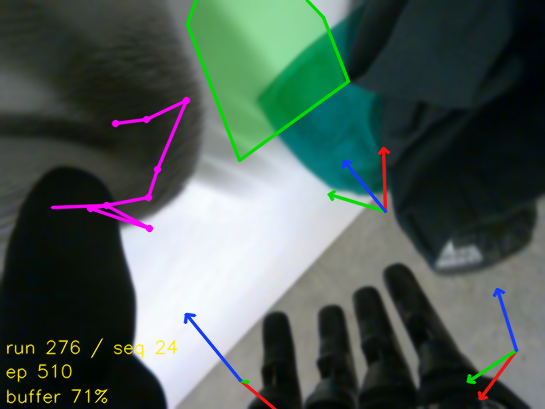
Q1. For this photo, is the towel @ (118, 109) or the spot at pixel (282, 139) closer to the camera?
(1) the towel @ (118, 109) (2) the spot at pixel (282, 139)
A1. 1

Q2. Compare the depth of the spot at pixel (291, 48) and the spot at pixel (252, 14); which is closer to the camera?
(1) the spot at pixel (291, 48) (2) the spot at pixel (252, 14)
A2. 2

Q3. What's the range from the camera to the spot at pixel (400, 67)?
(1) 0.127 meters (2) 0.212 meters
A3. 2

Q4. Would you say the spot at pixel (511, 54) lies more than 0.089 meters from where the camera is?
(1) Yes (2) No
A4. 1

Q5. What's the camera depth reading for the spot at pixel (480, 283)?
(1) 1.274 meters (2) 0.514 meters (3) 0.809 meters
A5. 2

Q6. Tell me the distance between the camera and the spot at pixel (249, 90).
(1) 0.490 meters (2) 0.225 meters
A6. 2

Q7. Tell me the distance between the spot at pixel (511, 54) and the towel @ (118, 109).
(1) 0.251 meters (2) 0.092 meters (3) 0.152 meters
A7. 1

